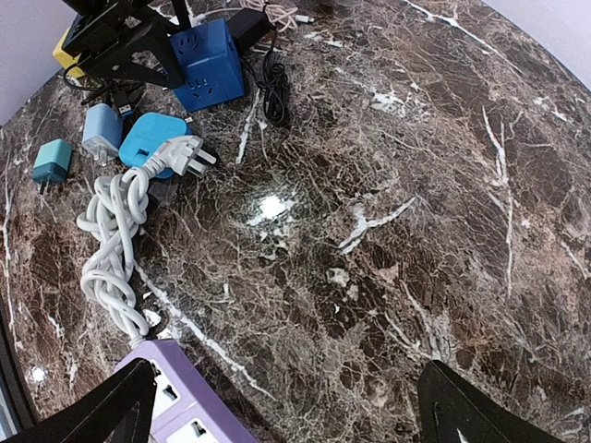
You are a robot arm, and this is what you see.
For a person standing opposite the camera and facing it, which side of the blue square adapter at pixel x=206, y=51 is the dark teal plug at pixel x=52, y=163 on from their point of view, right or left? right
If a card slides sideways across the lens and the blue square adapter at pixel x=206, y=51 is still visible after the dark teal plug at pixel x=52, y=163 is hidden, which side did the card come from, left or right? left
